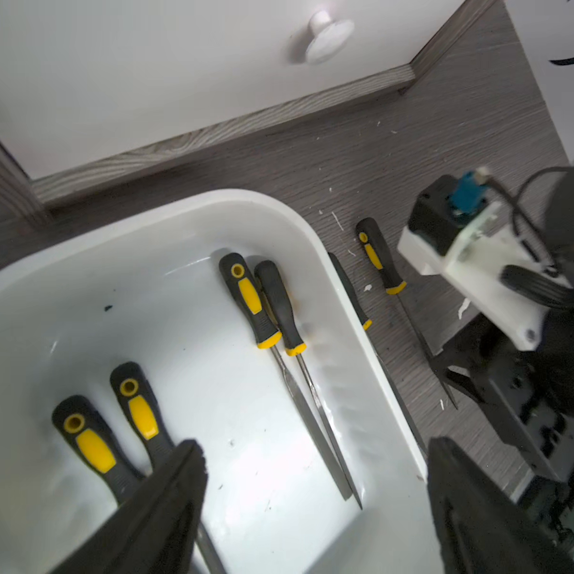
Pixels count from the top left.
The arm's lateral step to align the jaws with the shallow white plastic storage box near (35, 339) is 133mm to the left.
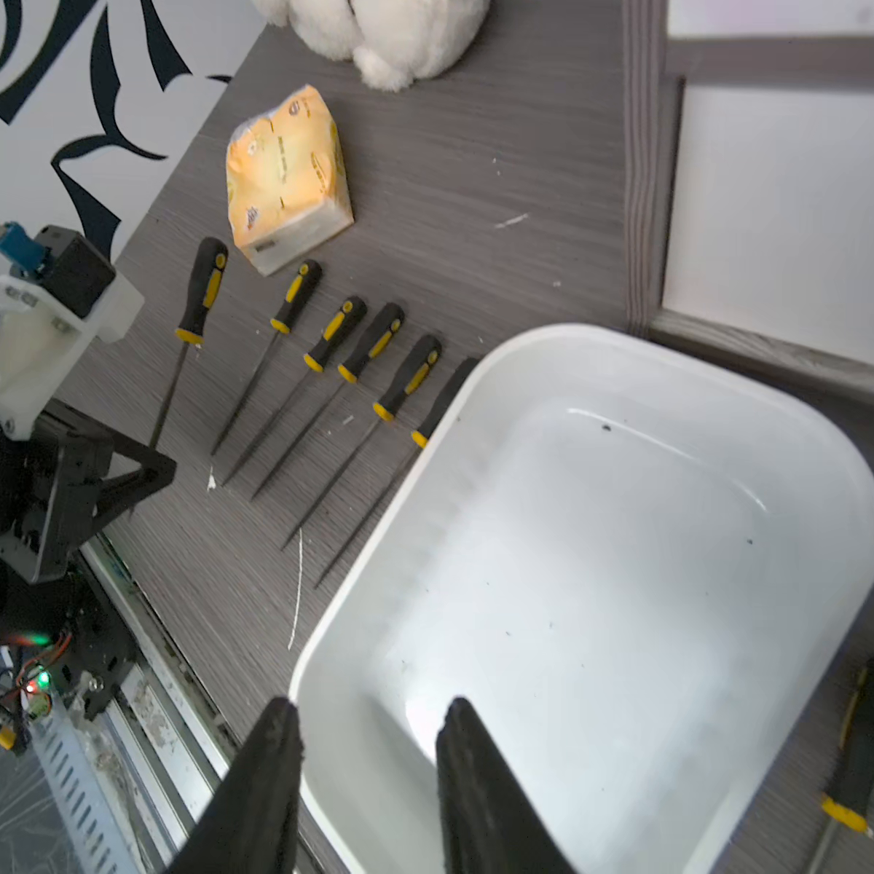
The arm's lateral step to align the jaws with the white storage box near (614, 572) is 117mm to the right.
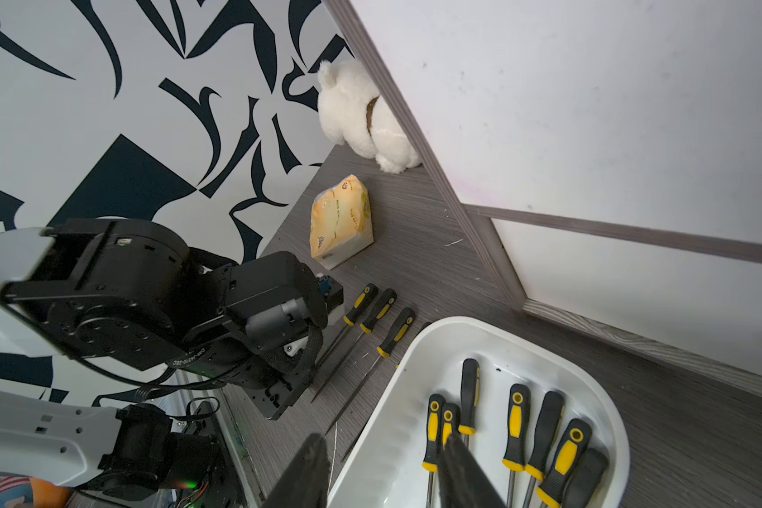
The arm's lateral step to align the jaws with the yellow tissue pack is 73mm to the left.
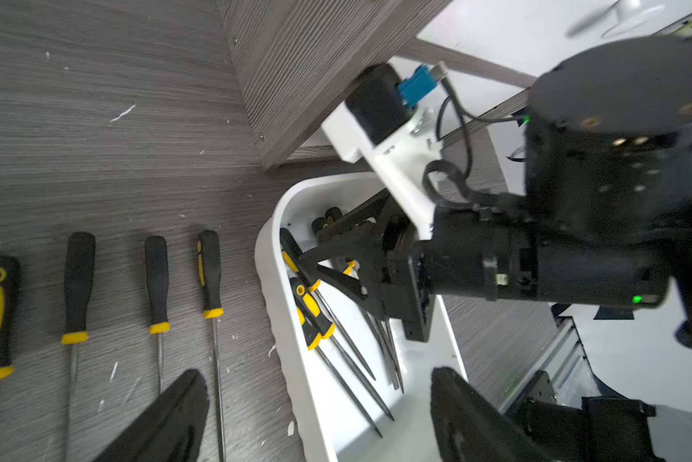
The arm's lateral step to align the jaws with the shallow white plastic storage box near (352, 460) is 34mm to the right.
